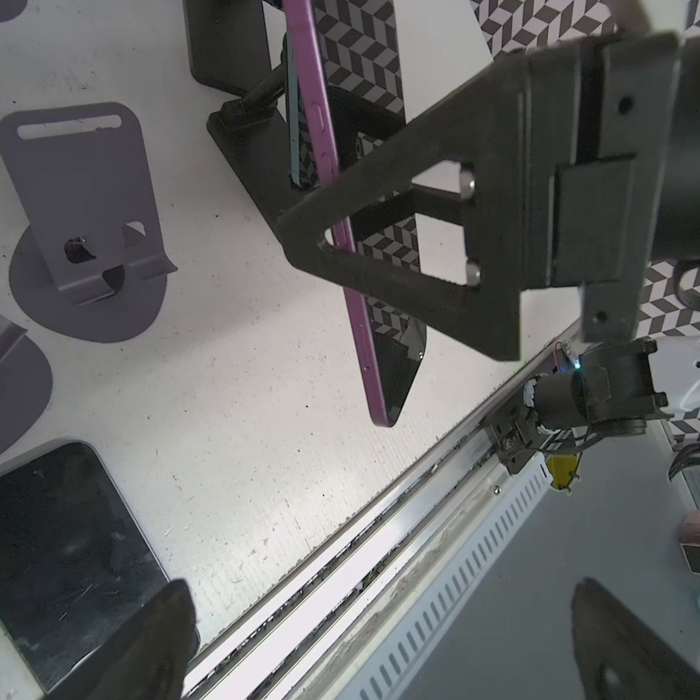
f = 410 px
From the grey round-based stand at (x=2, y=417), the jaws are off to the right as seen in the photo.
In this photo, the way the purple-edged phone at (x=339, y=11) must go, left or right, to reach the grey round-based stand at (x=2, y=417) is left.
Distance to the camera of the purple-edged phone at (x=339, y=11), compared with the grey round-based stand at (x=2, y=417): closer.
The purple-edged phone at (x=339, y=11) is the target; the vertical direction the grey round-based stand at (x=2, y=417) needs to travel in the image is up.
